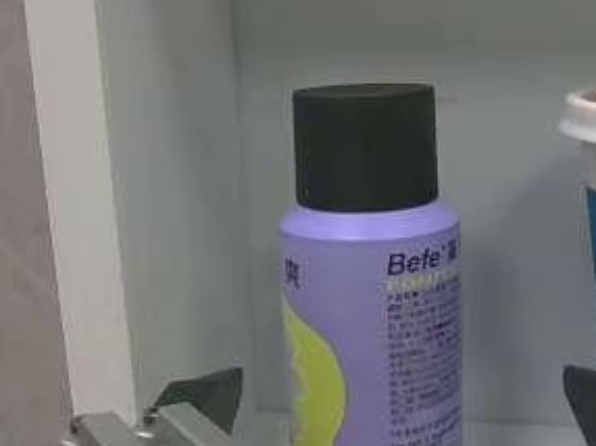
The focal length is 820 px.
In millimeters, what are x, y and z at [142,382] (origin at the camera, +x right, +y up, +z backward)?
(-38, -39, -206)

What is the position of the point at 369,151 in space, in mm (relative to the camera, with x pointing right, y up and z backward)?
(16, 16, -183)

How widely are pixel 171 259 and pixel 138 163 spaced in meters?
0.031

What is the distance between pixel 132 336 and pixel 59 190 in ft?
0.126

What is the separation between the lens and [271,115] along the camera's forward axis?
0.899 ft

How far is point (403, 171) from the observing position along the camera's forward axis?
0.185m

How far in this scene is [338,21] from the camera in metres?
0.262

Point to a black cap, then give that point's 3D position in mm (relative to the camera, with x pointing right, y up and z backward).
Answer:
(365, 149), at (15, 17, -183)

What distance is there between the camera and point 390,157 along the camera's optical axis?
18.4cm

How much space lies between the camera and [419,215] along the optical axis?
18.6cm

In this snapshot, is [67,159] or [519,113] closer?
[67,159]

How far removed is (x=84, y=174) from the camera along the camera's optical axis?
190mm

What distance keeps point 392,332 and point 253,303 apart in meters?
0.107

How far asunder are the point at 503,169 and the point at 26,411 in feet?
0.701

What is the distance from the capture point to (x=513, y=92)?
0.254 meters

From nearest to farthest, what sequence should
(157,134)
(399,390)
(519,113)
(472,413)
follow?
(399,390) → (157,134) → (519,113) → (472,413)

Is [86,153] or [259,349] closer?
[86,153]

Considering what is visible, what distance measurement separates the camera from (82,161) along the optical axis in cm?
19.0
